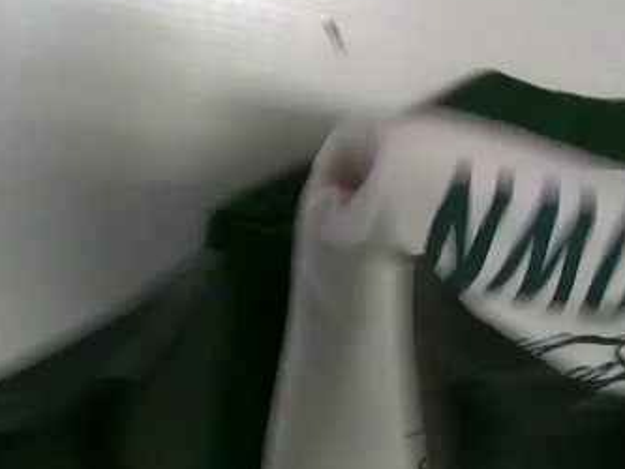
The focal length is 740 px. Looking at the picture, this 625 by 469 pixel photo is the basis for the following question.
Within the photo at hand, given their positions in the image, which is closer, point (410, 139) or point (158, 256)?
point (410, 139)

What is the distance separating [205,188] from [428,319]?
126mm

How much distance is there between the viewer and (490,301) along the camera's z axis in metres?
0.20

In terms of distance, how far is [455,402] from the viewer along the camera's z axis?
0.08 m

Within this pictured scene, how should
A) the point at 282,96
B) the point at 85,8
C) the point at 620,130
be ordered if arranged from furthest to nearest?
the point at 620,130 → the point at 282,96 → the point at 85,8

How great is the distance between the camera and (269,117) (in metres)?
0.22

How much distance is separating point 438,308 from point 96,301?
0.454 ft

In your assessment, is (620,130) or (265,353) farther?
(620,130)

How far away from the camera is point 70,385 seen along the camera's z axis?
8.3cm

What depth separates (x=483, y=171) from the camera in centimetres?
19.1

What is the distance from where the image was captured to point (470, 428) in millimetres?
70

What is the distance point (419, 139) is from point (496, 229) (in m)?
0.03

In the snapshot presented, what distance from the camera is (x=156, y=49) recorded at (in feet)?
0.67

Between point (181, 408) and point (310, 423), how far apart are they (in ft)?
0.29

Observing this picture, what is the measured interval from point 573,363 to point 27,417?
0.639ft

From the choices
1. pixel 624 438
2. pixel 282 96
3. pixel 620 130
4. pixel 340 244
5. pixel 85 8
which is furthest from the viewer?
pixel 620 130

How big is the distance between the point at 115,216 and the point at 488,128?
120mm

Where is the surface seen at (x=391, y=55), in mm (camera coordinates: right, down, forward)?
(24, -55, 222)

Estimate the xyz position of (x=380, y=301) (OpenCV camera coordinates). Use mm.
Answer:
(16, 16, 177)

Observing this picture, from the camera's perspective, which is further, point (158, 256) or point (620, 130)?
point (620, 130)

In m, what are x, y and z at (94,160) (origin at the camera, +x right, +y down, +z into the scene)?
(-0.061, -0.021, 0.209)

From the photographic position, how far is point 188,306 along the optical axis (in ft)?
0.37

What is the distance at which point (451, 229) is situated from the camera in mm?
188
